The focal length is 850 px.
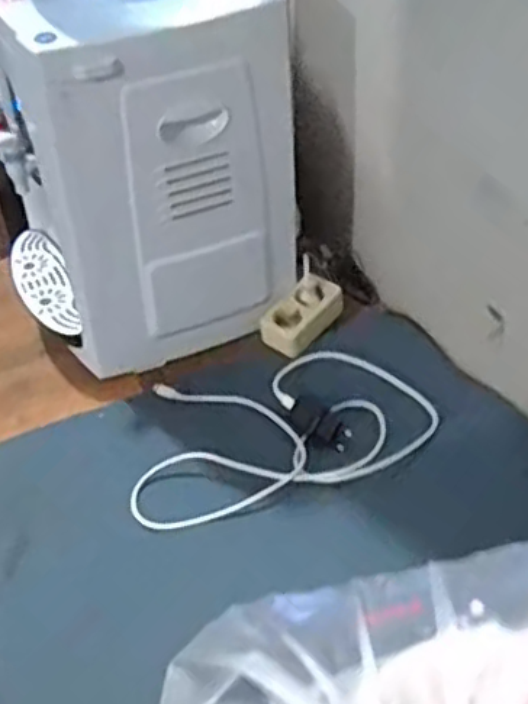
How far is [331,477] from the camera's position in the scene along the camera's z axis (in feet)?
2.847

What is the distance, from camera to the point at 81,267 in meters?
1.013

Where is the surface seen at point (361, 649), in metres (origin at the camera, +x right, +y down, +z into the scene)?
(0.040, 0.124, 0.359)

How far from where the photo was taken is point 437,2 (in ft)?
2.831

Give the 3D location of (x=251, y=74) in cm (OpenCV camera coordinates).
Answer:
(-1.3, -29.4, 90.1)

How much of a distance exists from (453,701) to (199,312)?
75.0 cm

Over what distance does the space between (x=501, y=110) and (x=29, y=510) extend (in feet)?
2.107

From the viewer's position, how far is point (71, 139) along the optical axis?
874 millimetres

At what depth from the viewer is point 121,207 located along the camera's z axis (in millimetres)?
923

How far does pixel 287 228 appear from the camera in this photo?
1.042 m

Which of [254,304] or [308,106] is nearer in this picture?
[254,304]

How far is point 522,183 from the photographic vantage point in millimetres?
876

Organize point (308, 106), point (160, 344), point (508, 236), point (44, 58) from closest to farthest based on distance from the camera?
point (44, 58), point (508, 236), point (160, 344), point (308, 106)

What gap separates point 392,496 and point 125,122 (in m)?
0.462

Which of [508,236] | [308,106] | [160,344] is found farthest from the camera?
[308,106]

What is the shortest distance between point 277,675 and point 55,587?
0.562 metres

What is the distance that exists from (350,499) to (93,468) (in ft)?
0.939

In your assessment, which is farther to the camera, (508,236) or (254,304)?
(254,304)

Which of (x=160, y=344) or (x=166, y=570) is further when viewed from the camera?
(x=160, y=344)

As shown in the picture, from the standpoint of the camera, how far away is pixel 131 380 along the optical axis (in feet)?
3.533

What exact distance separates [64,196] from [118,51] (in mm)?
194

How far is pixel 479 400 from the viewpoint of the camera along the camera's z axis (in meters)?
0.952

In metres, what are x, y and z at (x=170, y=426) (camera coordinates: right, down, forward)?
(-0.107, 0.085, 0.973)
